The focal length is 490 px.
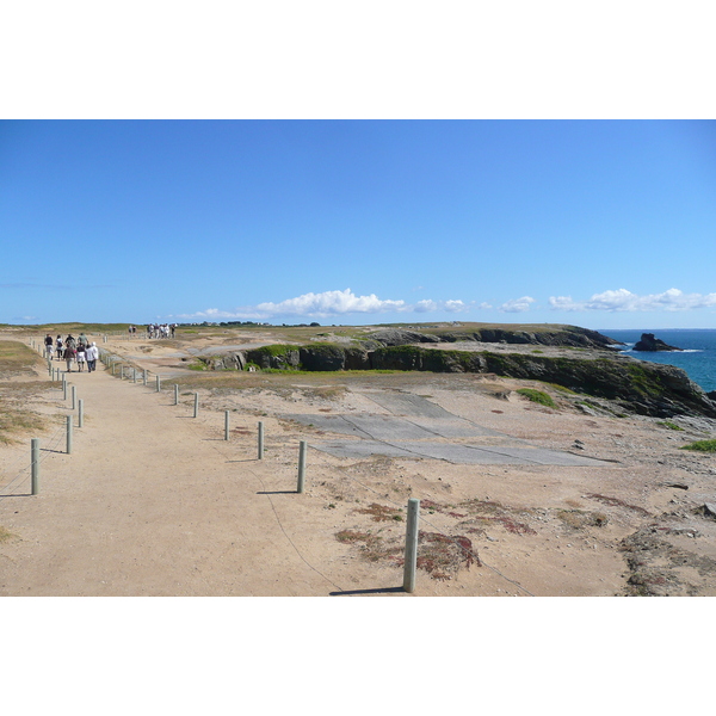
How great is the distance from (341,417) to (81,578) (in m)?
15.9

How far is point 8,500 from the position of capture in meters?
9.55

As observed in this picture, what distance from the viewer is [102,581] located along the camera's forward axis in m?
6.73

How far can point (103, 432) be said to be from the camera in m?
16.1

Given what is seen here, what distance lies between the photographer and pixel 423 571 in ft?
23.8

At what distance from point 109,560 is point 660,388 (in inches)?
1726

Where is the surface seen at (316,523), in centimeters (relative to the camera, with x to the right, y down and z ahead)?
(-79, 316, 927)

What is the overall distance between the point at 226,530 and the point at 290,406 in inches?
600

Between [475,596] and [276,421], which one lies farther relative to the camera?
[276,421]

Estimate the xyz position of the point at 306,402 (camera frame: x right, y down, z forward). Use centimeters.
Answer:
(-268, 231, 2505)

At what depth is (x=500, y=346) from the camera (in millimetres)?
57250

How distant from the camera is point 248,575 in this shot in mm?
7090

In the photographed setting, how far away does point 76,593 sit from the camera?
6.44 meters

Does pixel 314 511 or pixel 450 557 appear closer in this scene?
pixel 450 557

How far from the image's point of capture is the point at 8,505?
9312mm

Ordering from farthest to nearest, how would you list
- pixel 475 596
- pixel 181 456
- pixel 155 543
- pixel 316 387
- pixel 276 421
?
1. pixel 316 387
2. pixel 276 421
3. pixel 181 456
4. pixel 155 543
5. pixel 475 596

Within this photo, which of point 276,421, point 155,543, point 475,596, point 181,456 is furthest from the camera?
point 276,421

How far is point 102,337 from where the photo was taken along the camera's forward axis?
6431cm

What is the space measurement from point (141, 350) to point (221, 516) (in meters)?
44.0

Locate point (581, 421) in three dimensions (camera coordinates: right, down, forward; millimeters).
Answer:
(12147, 3466, 26344)

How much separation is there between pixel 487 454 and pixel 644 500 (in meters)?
5.60

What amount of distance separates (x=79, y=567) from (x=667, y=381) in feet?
149

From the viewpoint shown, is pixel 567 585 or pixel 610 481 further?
pixel 610 481
